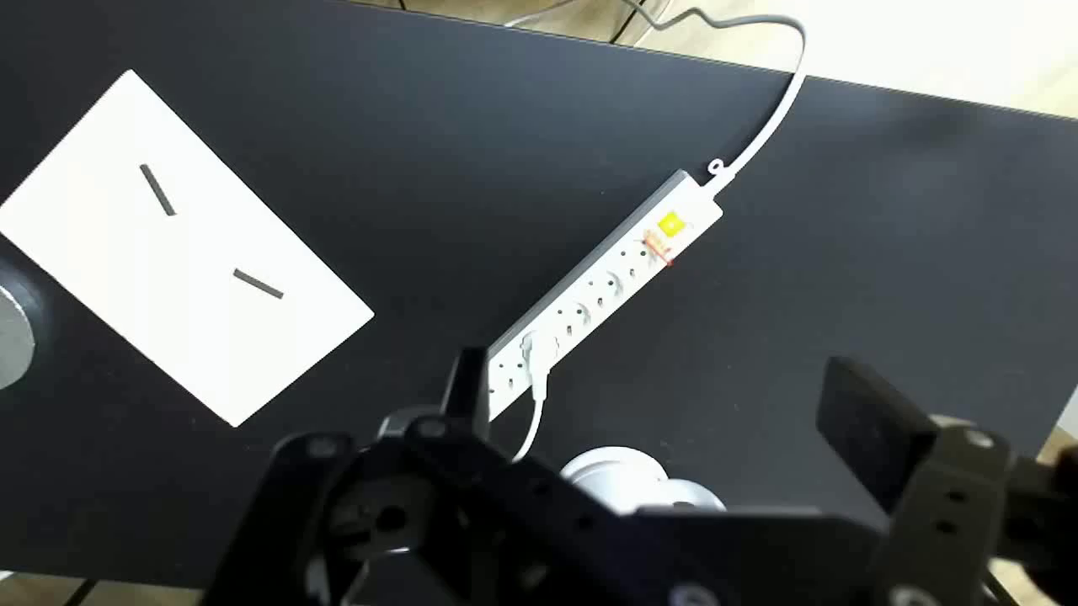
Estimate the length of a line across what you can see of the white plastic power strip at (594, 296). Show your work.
True span ≈ 5.7 cm
Endpoints: (571, 270), (611, 314)
Apparent span = sqrt((611 - 571)^2 + (314 - 270)^2) = 59 px
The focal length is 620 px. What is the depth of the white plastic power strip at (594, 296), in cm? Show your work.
Distance = focal length * true span / apparent span = 620 * 5.7 / 59 = 59.9 cm
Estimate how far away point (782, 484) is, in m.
0.72
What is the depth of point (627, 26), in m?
1.29
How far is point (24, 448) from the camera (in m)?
0.68
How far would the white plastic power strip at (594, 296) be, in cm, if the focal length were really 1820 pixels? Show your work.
Distance = focal length * true span / apparent span = 1820 * 5.7 / 59 = 175.8 cm
